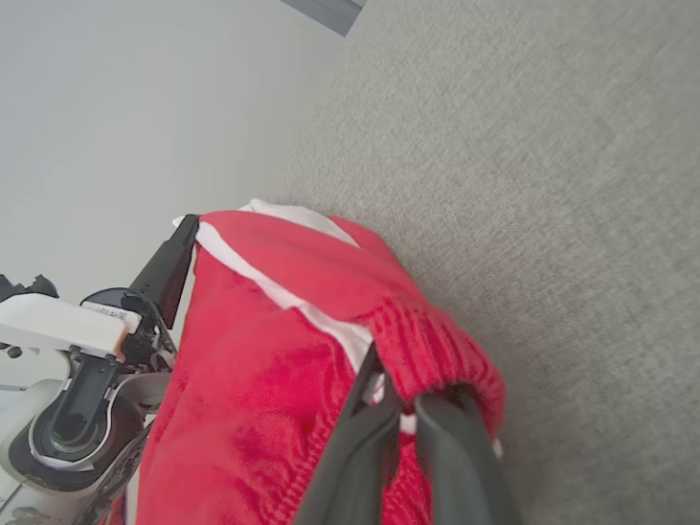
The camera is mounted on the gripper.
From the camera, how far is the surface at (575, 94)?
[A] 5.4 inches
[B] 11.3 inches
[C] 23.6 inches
[A] 5.4 inches
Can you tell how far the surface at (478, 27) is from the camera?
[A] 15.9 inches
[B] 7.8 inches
[B] 7.8 inches
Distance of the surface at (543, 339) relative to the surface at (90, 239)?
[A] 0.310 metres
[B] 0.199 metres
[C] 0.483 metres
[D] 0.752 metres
[D] 0.752 metres
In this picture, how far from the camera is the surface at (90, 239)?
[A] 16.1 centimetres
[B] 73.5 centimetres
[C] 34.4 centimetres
[B] 73.5 centimetres
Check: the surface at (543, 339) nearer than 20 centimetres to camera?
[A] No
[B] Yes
[B] Yes
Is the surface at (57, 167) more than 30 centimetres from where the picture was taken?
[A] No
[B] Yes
[B] Yes
